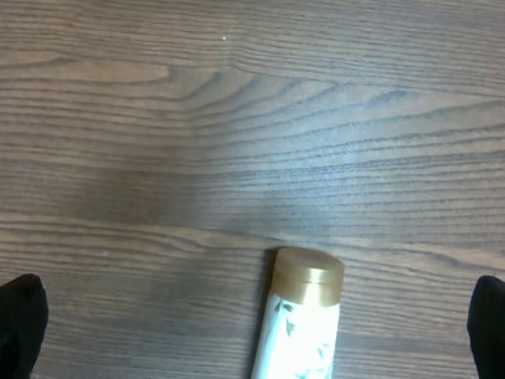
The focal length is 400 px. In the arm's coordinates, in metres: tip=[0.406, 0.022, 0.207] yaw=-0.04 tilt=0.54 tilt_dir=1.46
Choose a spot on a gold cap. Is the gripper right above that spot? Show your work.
Gold cap: at (307, 271)
Where the gripper would land: (238, 224)
Gap right in the picture ≈ 0.045 m
Gap up in the picture ≈ -0.026 m
Picture right, in the arm's axes = (cos(yaw), sin(yaw)) = (cos(-0.04), sin(-0.04)) = (0.999, -0.040)
Picture up, in the arm's axes = (-sin(yaw), cos(yaw)) = (0.040, 0.999)
Move = gap right × picture right + gap up × picture up = 0.045 × (0.999, -0.040) + (-0.026) × (0.040, 0.999) = (0.044, -0.028) m
New position = tip + move = (0.406, 0.022) + (0.044, -0.028) = (0.450, -0.006) m
Distance to move = √(0.044² + (-0.028)²) = 0.052 m
Lined up (within 0.02 m)? 0.052 ≥ 0.02, so no
